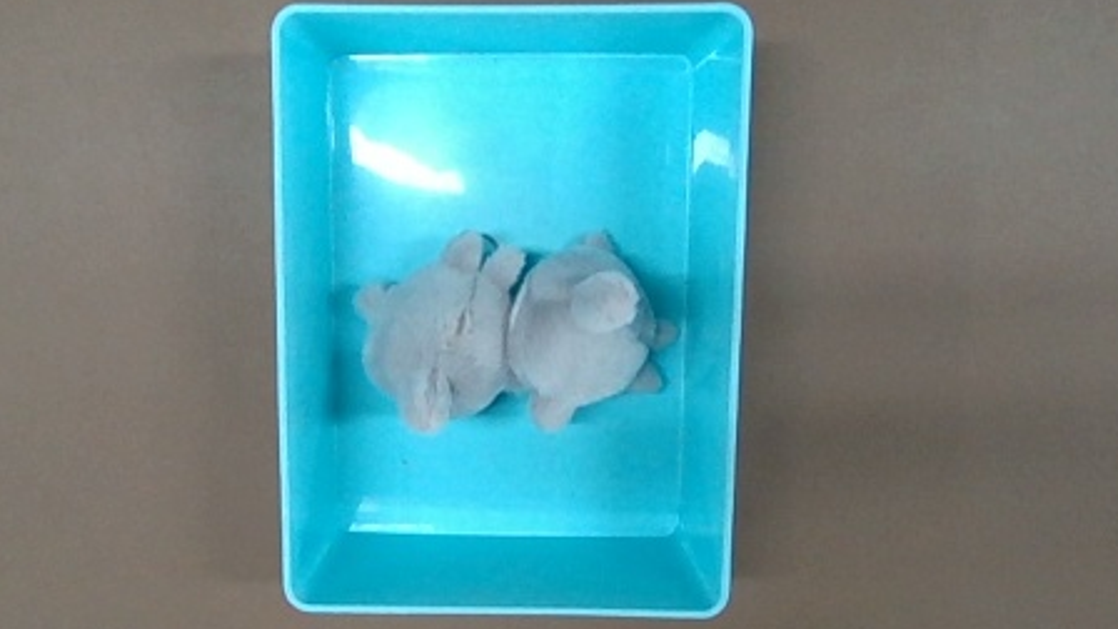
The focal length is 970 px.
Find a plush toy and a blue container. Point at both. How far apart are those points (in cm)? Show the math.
Plush toy: at (520, 340), depth ≈ 54.0 cm
Blue container: at (305, 348), depth ≈ 55.0 cm
Gap in the image plane ≈ 12.1 cm
Depth gap = 55.0 − 54.0 = 1.0 cm
Total distance = √(gap in the image plane² + depth gap²) = √(12.1² + 1.0²) = 12.1 cm
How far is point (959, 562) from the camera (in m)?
0.616
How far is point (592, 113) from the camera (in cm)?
58.7
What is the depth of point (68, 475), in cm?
62.2
